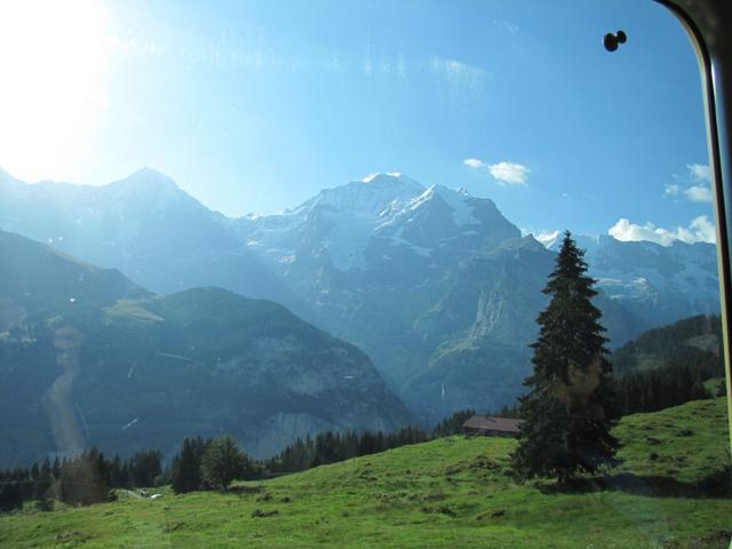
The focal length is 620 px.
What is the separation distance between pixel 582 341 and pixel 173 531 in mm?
18581

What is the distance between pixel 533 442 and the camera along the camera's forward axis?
2805 cm

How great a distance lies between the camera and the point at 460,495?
28703 millimetres

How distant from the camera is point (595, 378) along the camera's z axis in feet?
91.5

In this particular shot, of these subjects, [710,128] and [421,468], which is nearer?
[710,128]

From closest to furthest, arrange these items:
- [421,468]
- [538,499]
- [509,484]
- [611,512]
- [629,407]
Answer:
[611,512] → [538,499] → [509,484] → [421,468] → [629,407]

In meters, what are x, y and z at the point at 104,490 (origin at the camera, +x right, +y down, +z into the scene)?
(-23.54, 19.42, 56.19)

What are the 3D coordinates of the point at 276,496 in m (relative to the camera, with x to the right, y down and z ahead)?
(-5.14, 12.74, 35.72)

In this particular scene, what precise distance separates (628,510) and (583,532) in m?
3.15

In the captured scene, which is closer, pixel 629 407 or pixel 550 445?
pixel 550 445

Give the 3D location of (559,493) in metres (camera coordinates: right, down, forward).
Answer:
(7.70, 8.70, 24.78)

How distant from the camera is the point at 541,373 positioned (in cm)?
2864

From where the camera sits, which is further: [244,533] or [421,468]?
[421,468]

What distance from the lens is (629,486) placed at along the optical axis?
957 inches

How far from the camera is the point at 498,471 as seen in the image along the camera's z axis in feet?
123

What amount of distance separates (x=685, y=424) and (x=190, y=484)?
2134 inches

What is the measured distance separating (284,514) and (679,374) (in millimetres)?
63267

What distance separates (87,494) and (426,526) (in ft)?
145

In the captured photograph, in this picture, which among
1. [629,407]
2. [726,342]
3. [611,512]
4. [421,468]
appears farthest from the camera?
[629,407]

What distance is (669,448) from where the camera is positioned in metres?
34.8

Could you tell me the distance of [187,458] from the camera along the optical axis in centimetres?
7569

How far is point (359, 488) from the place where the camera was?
119 feet

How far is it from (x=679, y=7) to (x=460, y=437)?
74.3 meters
